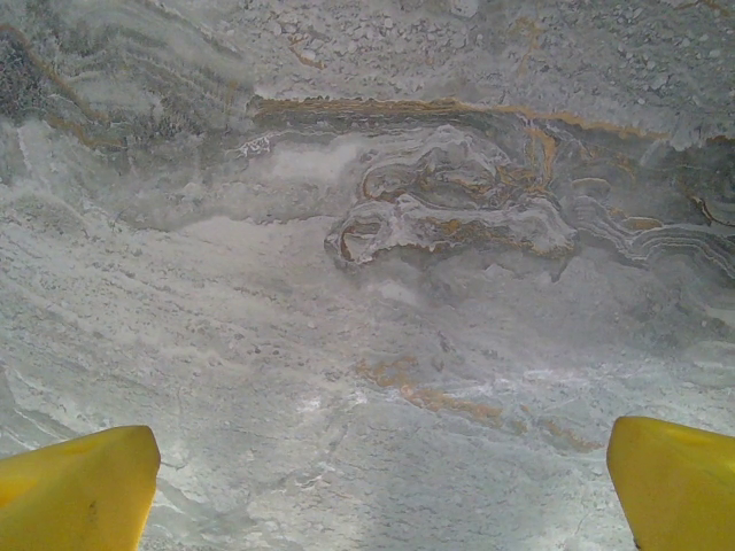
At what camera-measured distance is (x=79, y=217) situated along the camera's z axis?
18.6cm

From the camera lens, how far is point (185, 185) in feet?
0.601

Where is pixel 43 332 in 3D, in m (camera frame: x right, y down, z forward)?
(-0.147, 0.025, 0.198)

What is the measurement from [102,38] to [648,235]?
233 mm

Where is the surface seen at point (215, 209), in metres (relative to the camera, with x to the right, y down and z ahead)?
(-0.065, -0.028, 0.186)

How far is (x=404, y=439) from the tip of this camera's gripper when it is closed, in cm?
12.9

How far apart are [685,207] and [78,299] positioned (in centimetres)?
26.3

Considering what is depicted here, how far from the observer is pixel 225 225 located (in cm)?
18.7

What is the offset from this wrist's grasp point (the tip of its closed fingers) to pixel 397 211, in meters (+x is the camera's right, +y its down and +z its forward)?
(0.009, -0.062, 0.094)

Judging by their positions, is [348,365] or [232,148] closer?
[232,148]

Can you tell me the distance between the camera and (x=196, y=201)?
18.5cm

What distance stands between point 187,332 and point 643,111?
0.212 meters

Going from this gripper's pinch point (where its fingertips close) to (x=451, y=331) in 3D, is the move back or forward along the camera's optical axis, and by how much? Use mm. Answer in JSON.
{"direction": "forward", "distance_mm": 108}

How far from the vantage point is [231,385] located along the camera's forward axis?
20.6 cm

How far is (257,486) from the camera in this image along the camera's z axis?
0.219m

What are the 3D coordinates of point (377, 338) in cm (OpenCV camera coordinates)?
(0.2, 2.7, 20.1)

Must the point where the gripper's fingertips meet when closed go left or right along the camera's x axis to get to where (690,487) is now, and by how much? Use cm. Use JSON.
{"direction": "right", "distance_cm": 4.9}

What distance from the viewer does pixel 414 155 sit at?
0.182 m

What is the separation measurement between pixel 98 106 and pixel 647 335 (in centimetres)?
25.2

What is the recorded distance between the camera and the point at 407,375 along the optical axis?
0.206 meters

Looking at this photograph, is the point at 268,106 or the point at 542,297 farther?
the point at 542,297

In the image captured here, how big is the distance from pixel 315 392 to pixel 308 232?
0.074 meters

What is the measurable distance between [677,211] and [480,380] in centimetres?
11.1

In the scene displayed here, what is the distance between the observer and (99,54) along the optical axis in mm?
170

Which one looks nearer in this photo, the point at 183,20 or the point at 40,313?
the point at 183,20
